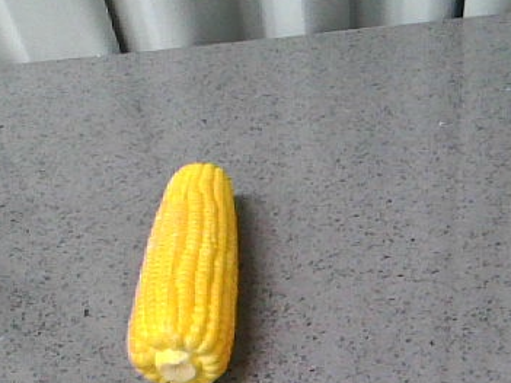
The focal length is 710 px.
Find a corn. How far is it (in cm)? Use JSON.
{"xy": [181, 329], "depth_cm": 32.8}
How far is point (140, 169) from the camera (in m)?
0.512
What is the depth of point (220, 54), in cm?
63.0
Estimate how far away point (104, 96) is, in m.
0.599
